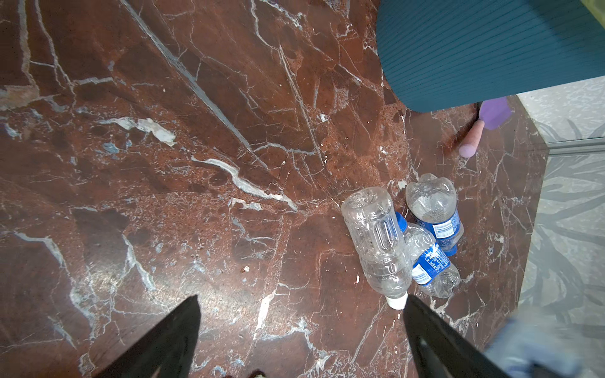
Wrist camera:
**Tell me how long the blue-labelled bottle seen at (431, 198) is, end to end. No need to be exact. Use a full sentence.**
Based on the photo, the length of the blue-labelled bottle seen at (431, 198) is estimated at 110mm.

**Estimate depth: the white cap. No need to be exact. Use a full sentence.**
The white cap has a depth from the camera of 291mm.

